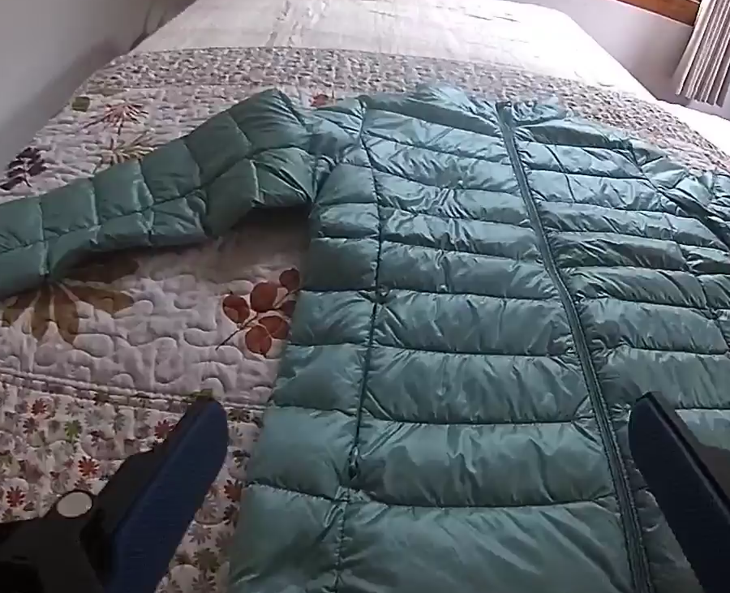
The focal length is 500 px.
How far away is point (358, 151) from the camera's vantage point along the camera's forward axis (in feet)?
1.500

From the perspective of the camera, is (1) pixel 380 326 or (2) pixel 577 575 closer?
(2) pixel 577 575

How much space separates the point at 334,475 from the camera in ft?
0.823

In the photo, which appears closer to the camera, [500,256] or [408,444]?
[408,444]

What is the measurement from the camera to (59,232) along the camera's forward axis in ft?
1.205

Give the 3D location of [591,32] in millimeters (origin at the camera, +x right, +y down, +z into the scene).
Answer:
(1013, -1203, 1876)

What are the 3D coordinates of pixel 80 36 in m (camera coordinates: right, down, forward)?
(-0.849, -0.712, 1.126)

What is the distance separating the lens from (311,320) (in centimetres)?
32.4

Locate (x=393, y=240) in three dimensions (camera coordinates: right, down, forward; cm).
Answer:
(2.1, -4.2, 37.2)

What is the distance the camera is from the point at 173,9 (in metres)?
1.646

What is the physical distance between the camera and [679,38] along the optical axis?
1820mm

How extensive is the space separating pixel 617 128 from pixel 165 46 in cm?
74.8

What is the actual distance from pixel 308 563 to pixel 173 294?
222 mm

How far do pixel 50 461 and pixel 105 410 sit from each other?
52 millimetres

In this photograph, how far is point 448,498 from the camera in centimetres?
24.4

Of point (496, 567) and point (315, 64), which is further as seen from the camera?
point (315, 64)

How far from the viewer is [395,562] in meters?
0.217

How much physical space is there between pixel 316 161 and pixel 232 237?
99mm

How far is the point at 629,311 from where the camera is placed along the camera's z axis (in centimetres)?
34.0

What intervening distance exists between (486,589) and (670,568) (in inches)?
4.22

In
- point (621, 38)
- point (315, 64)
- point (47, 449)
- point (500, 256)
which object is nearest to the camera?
point (47, 449)

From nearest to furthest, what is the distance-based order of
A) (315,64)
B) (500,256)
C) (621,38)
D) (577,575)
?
1. (577,575)
2. (500,256)
3. (315,64)
4. (621,38)

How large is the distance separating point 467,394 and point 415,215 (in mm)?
165
